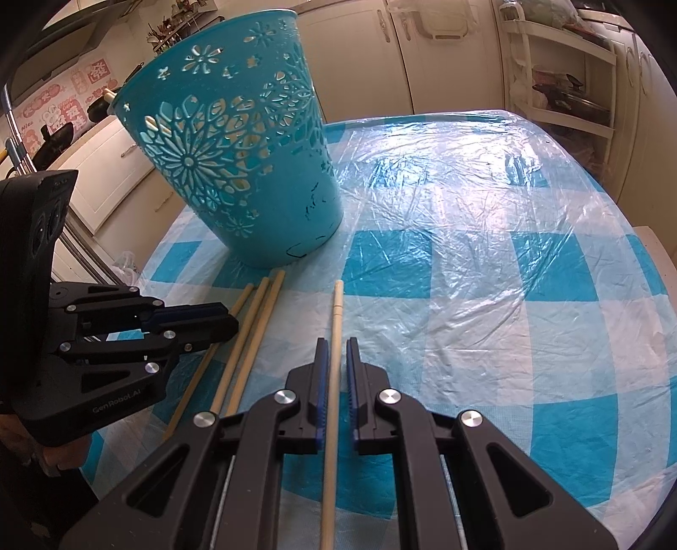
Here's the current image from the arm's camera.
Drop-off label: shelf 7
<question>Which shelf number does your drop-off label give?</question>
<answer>Shelf 7.</answer>
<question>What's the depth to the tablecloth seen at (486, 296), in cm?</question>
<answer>12.5 cm.</answer>
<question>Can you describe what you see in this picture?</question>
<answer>A kitchen table with a blue and white checked covering holds a teal basket with flower cutouts and some thin wooden sticks, with black grippers reaching in over it.</answer>
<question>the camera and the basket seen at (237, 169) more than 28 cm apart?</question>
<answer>No.</answer>
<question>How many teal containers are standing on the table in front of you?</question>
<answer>Just one.</answer>
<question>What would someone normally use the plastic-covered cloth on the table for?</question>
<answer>It protects the table from spills and scratches.</answer>
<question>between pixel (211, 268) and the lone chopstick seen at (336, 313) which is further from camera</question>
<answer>Pixel (211, 268).</answer>
